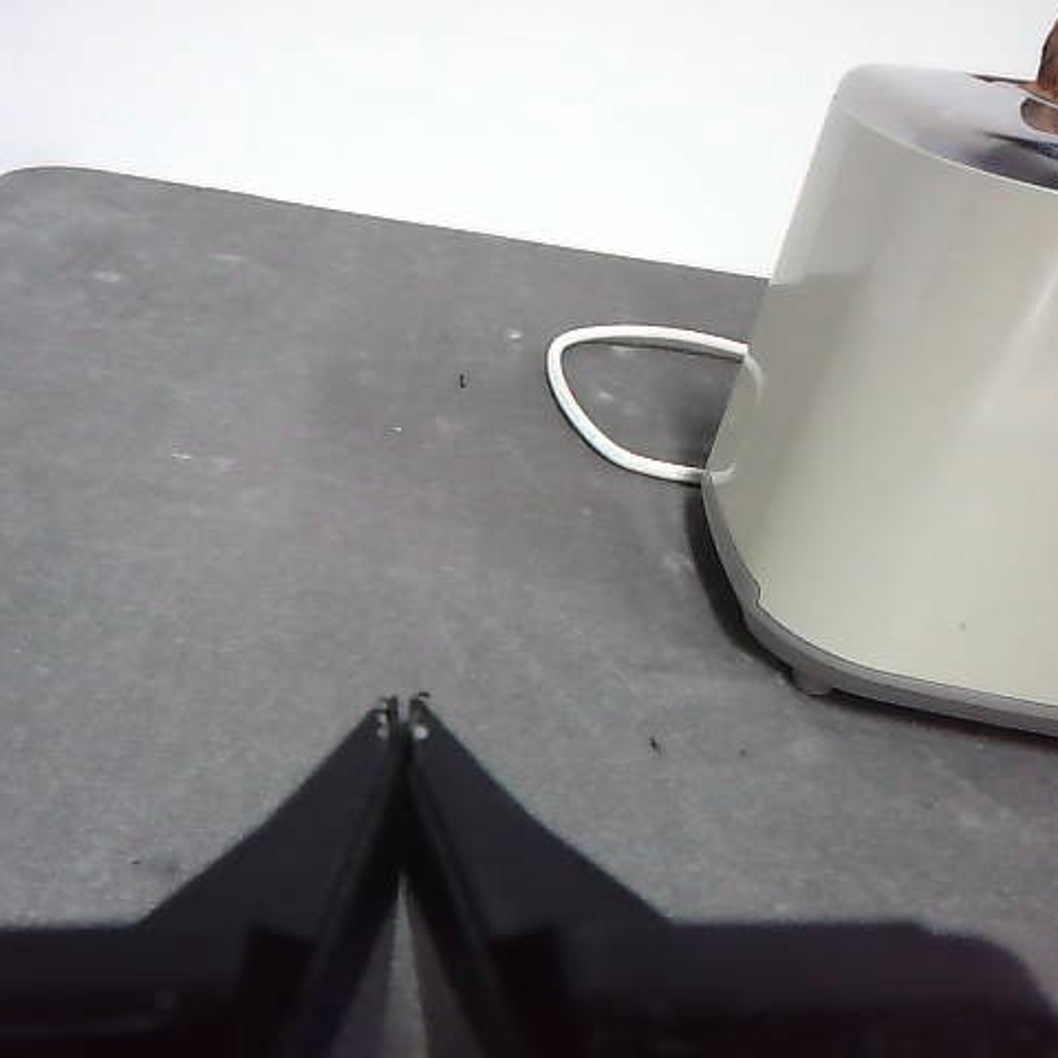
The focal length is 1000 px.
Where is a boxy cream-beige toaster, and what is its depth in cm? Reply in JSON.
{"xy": [895, 474], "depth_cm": 28.9}
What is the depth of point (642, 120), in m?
0.707
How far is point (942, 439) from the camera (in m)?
0.277
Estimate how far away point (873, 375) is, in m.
0.287
